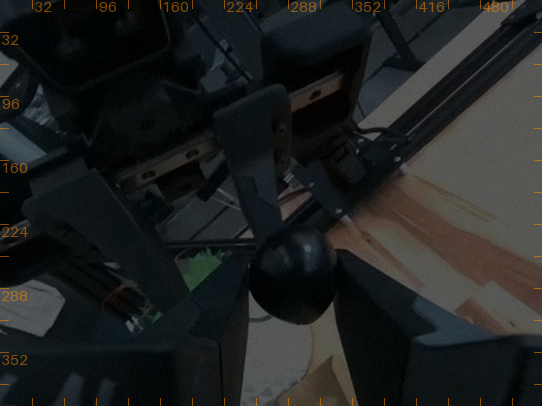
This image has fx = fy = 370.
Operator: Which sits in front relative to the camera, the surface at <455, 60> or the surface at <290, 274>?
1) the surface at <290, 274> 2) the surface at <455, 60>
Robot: 1
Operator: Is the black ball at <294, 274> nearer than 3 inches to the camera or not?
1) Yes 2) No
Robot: 2
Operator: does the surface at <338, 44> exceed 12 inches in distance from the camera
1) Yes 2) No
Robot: 2
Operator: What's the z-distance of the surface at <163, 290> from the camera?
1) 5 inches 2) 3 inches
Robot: 1
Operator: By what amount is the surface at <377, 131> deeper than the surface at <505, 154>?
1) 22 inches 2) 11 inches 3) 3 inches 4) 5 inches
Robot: 4
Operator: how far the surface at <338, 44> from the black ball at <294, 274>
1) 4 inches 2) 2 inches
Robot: 1
